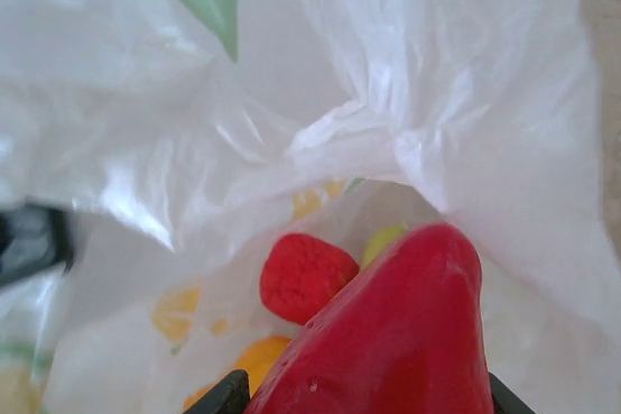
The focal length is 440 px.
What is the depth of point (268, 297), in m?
0.27
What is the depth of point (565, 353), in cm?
22.6
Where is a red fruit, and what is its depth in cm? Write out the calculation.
Pixel: (305, 272)
Endpoints: (268, 307), (329, 244)
Apparent span = sqrt((329 - 268)**2 + (307 - 244)**2) = 88 px
Actual span ~ 5.3 cm
Distance from the camera = focal length * actual span / apparent span = 440 * 5.3 / 88 = 26.5 cm
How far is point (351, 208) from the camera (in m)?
0.33
